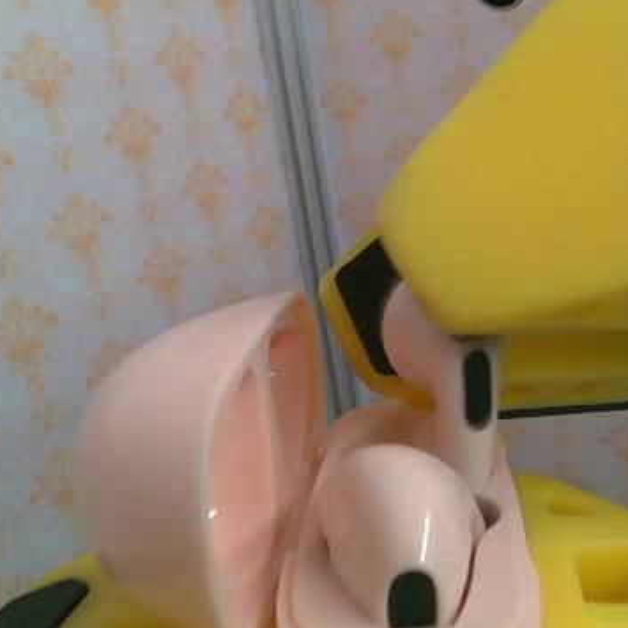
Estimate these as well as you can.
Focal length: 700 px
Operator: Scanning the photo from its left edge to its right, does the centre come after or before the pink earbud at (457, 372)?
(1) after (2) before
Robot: 2
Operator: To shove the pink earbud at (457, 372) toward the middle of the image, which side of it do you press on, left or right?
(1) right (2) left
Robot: 1
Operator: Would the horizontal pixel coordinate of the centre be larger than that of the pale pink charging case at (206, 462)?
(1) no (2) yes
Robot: 2
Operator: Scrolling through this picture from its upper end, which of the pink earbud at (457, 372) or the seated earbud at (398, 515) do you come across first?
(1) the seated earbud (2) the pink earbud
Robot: 2
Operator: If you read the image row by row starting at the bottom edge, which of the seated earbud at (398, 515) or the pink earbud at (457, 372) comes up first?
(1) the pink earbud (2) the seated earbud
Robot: 2
